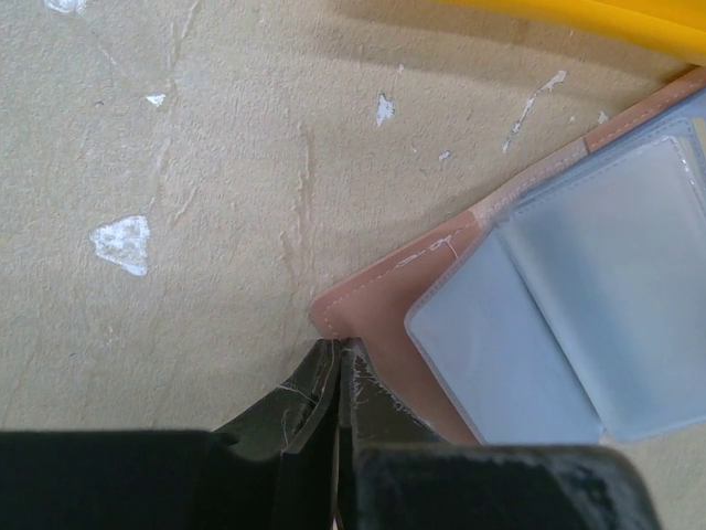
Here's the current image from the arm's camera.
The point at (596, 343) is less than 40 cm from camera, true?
Yes.
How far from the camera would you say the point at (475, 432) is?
15.9 cm.
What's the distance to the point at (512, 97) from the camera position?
14.3 cm.
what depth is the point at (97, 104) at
13.0 cm.
